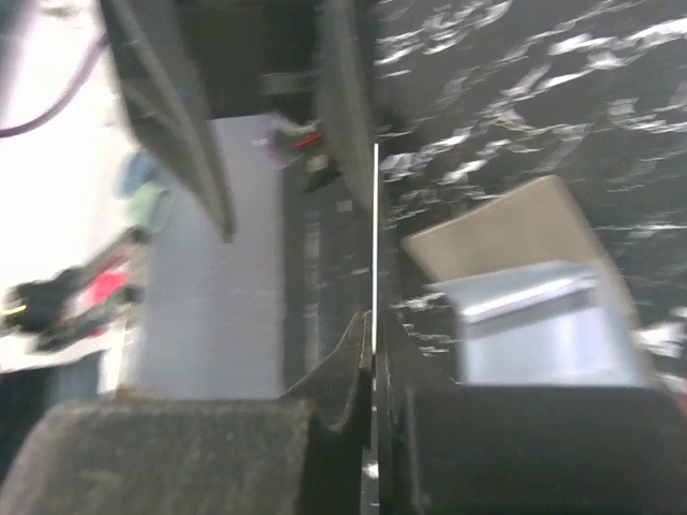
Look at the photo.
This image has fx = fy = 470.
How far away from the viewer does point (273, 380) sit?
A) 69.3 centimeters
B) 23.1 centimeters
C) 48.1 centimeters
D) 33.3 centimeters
C) 48.1 centimeters
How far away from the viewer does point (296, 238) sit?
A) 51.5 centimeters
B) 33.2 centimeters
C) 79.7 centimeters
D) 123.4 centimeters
A) 51.5 centimeters
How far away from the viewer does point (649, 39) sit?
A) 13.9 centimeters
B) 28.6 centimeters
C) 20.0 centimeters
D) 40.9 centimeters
B) 28.6 centimeters
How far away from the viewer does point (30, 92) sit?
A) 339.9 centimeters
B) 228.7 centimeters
B) 228.7 centimeters
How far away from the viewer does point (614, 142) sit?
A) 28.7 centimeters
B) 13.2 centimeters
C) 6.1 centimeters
A) 28.7 centimeters
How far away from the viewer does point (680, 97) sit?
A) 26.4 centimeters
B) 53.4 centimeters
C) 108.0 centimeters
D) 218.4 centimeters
A) 26.4 centimeters
